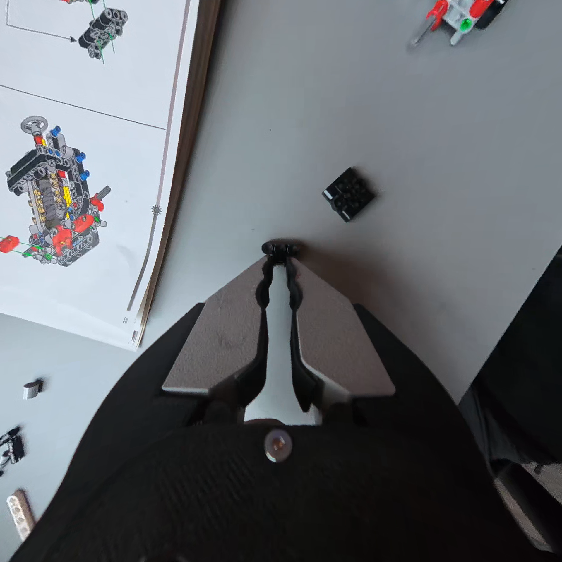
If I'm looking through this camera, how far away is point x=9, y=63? 13.4 centimeters.
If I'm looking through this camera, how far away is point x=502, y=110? 14.6 centimeters.
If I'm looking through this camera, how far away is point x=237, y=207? 15.1 centimeters.
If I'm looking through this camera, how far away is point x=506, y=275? 15.7 centimeters.
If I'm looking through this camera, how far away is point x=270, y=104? 14.5 centimeters.
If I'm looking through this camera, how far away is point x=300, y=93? 14.4 centimeters.
